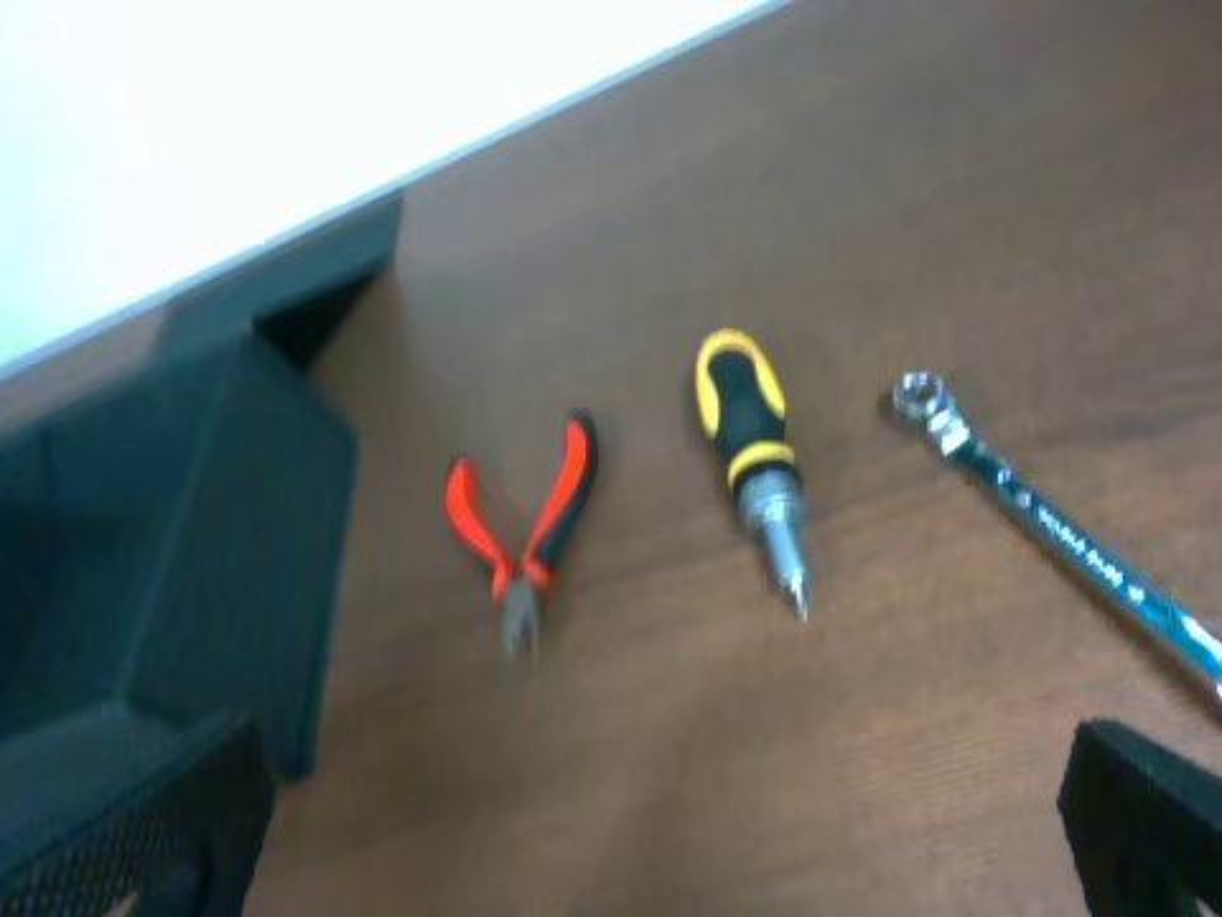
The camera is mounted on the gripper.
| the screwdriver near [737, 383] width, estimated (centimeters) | 2.4 |
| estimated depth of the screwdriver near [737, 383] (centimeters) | 30.5 |
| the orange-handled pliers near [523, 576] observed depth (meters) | 0.313 |
